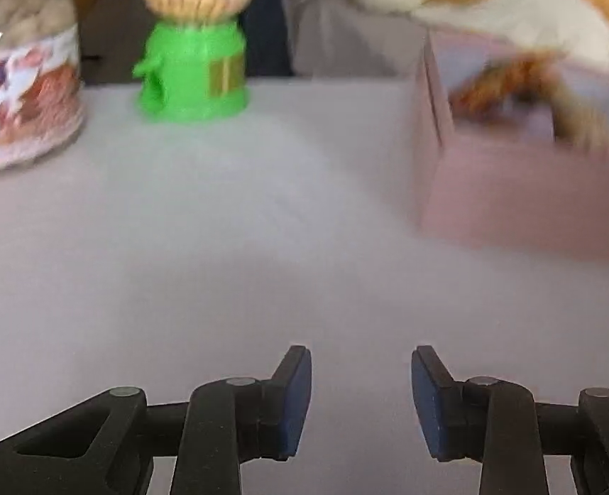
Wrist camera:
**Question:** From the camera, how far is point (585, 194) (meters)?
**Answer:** 0.253 meters

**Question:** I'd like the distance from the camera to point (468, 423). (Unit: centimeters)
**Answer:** 9.6 centimeters

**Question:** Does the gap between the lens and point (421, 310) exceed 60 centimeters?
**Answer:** no

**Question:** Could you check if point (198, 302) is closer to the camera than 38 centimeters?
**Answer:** yes

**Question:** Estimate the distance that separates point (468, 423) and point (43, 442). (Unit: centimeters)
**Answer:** 7.8 centimeters

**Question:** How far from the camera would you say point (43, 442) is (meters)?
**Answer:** 0.078 meters

